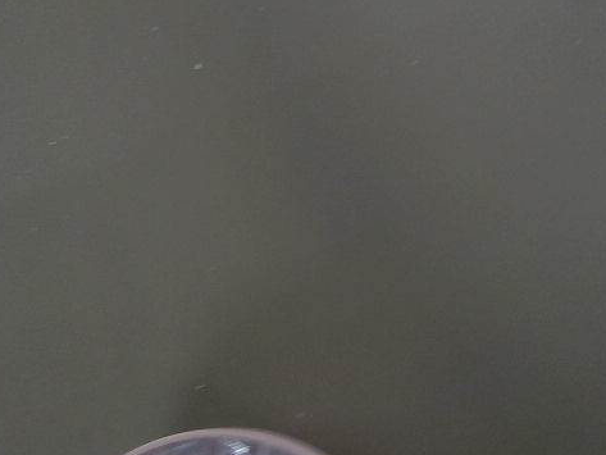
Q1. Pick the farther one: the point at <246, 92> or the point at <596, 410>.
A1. the point at <246, 92>

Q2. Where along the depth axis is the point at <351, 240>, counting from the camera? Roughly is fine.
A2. roughly 36 cm

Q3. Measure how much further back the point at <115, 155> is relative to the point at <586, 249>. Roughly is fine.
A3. roughly 5 cm

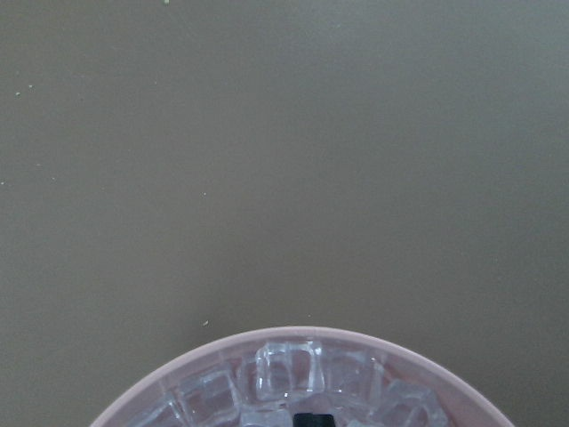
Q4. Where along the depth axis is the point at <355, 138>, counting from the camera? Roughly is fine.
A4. roughly 27 cm

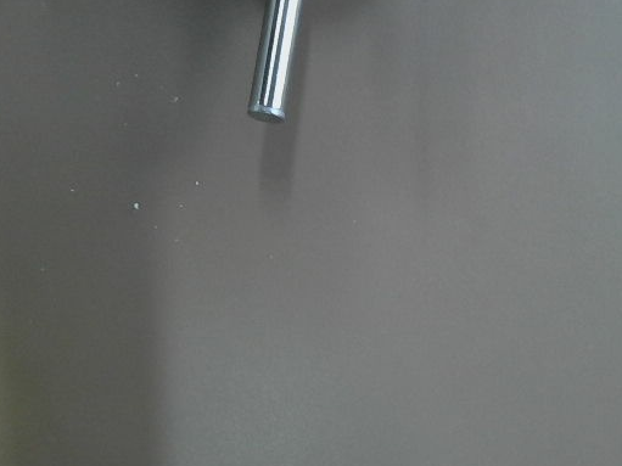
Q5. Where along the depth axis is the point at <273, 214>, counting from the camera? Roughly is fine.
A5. roughly 34 cm

